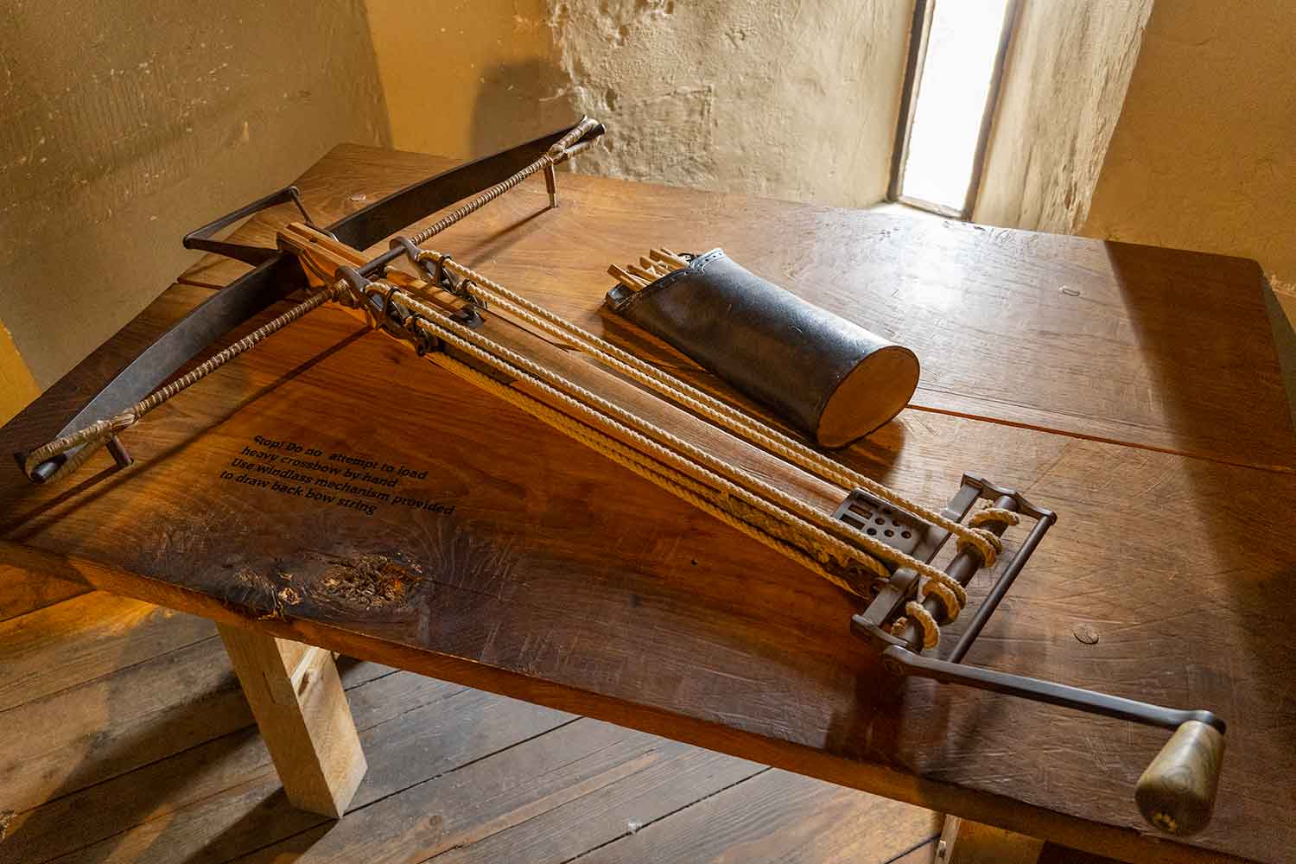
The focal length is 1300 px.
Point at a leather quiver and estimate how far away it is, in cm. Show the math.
Position in the image: (775, 347)
Edge pixels: (617, 285), (902, 407)
Span in the image = sqrt((902 - 617)^2 + (407 - 285)^2) = 310 px
Real span: about 32.3 cm
Distance = focal length * real span / span in the image = 1300 * 32.3 / 310 = 135.5 cm
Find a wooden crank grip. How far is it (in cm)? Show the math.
Position in the image: (1182, 780)
Edge pixels: (1161, 829), (1205, 723)
Span in the image = sqrt((1205 - 1161)^2 + (829 - 723)^2) = 115 px
Real span: about 8.1 cm
Distance = focal length * real span / span in the image = 1300 * 8.1 / 115 = 91.6 cm
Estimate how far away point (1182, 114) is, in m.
1.722
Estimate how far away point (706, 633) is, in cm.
116.0
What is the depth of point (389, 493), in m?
1.313
